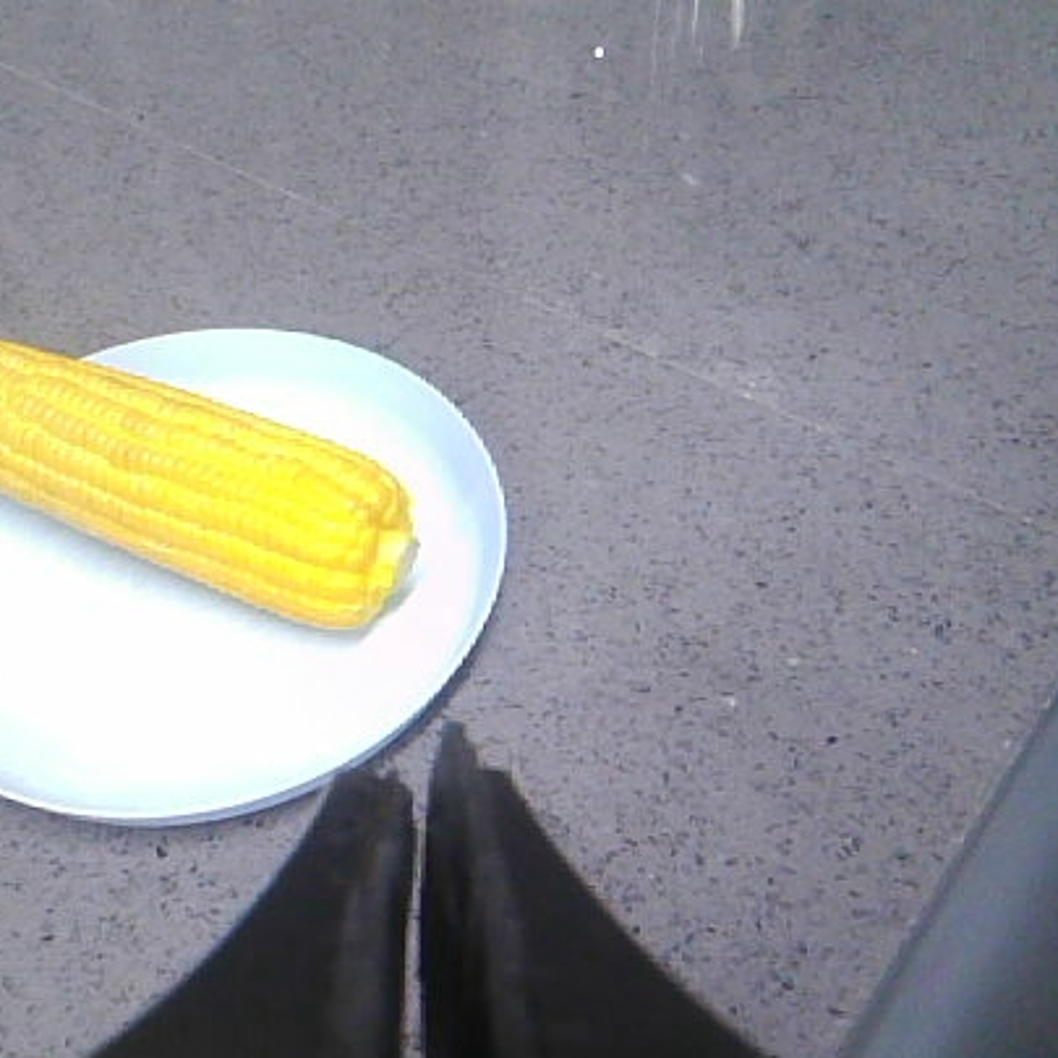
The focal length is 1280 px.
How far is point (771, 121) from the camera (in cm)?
52.3
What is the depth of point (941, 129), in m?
0.510
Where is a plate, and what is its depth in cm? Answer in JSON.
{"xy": [82, 680], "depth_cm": 36.1}
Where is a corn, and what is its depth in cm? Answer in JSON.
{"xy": [254, 508], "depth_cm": 34.1}
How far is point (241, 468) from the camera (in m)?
0.345
